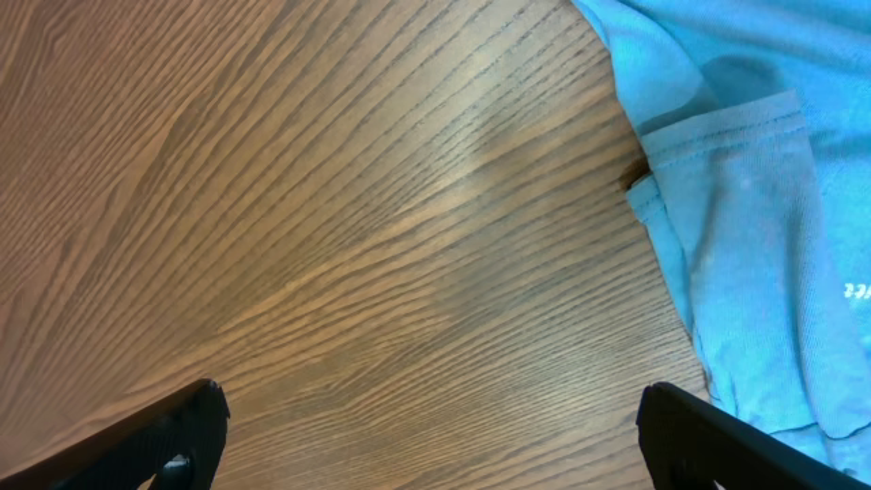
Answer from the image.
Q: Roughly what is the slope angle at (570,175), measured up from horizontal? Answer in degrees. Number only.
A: 0
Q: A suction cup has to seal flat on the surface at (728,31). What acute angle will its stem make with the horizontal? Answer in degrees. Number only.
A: 45
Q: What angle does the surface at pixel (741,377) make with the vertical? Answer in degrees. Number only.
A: 75
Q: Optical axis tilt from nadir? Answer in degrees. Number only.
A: 27
